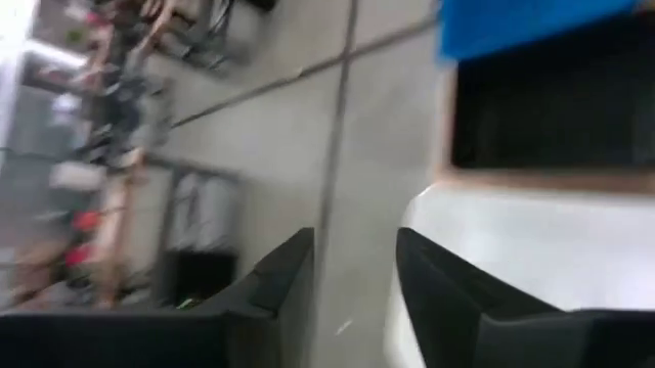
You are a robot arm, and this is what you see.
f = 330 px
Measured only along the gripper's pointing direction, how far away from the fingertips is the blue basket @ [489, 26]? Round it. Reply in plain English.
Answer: Ignoring sideways offset, the blue basket @ [489, 26] is ahead of the fingertips along the gripper's pointing direction by 0.25 m.
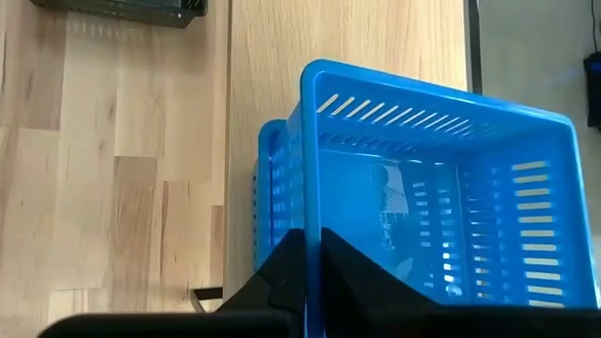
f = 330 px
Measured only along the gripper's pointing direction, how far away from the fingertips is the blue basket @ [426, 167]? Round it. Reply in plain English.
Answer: Ignoring sideways offset, the blue basket @ [426, 167] is ahead of the fingertips along the gripper's pointing direction by 0.10 m.
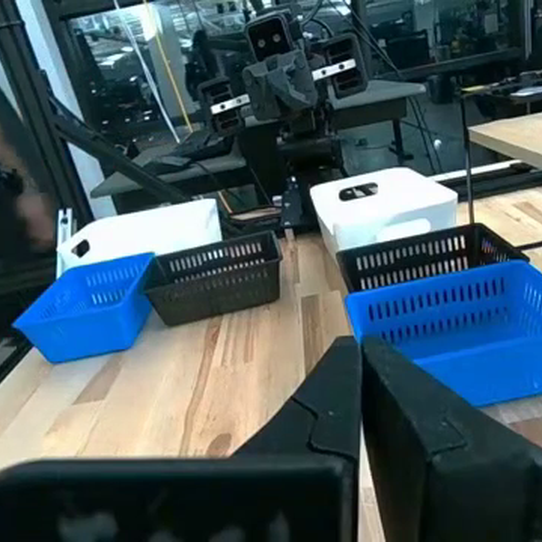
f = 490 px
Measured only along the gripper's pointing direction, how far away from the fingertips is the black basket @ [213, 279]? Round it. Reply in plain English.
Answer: Ignoring sideways offset, the black basket @ [213, 279] is ahead of the fingertips along the gripper's pointing direction by 0.39 m.
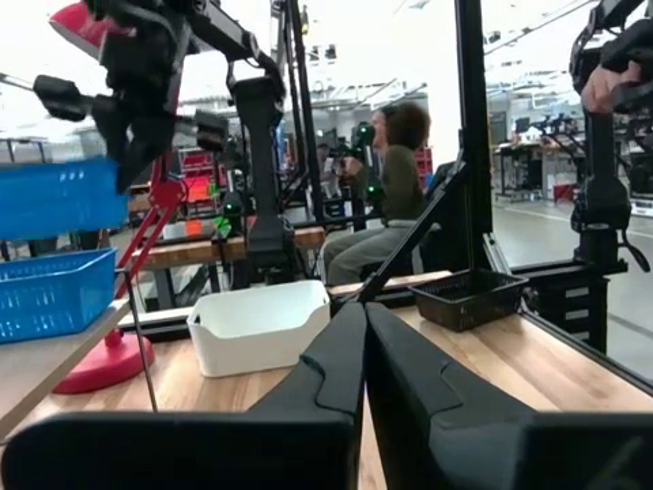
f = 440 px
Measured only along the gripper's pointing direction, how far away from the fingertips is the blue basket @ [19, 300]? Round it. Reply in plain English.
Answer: Ignoring sideways offset, the blue basket @ [19, 300] is ahead of the fingertips along the gripper's pointing direction by 0.24 m.
